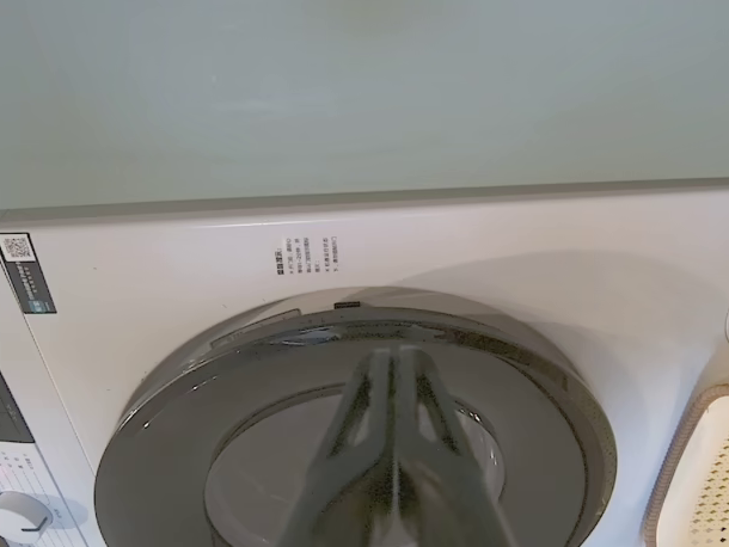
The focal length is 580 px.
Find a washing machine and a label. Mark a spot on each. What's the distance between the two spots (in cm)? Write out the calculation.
Washing machine: pixel (129, 343), depth ≈ 43.7 cm
Label: pixel (23, 265), depth ≈ 38.8 cm
Gap across the image ≈ 7.5 cm
Depth gap = 43.7 - 38.8 = 4.9 cm
Total distance = √(gap across the image² + depth gap²) = √(7.5² + 4.9²) = 9.0 cm
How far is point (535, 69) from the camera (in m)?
0.373
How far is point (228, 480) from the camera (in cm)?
51.9
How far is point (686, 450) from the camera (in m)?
0.582
